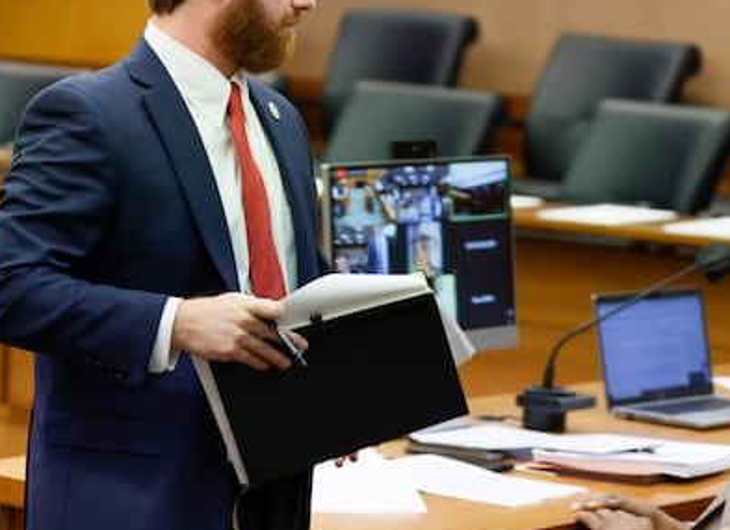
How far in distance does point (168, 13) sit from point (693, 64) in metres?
8.85

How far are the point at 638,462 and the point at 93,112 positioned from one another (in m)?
1.85

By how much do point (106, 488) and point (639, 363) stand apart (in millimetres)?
2688

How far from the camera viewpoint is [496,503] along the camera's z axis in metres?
4.55

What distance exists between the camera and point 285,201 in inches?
146

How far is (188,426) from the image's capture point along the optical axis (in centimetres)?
344

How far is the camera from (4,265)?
330 centimetres

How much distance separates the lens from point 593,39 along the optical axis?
12561mm

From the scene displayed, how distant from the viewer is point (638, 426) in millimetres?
5721

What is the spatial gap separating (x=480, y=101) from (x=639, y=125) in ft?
2.46

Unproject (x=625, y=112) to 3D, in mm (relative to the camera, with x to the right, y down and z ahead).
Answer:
(862, -505, 10713)

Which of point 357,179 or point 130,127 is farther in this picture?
point 357,179

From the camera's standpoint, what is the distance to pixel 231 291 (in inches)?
137

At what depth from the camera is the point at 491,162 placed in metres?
5.80

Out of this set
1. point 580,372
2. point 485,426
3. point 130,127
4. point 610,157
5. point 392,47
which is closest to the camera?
point 130,127

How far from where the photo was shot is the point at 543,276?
832cm

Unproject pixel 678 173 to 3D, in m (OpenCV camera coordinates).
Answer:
(1.00, -0.29, 10.31)

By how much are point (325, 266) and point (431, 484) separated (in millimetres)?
862

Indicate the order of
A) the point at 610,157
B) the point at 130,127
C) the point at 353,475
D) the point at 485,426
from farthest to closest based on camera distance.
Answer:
the point at 610,157 > the point at 485,426 > the point at 353,475 > the point at 130,127

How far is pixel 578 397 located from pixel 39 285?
8.47 ft

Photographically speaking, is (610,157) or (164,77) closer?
(164,77)

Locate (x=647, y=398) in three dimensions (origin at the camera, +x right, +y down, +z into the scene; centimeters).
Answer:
(52, 25, 598)
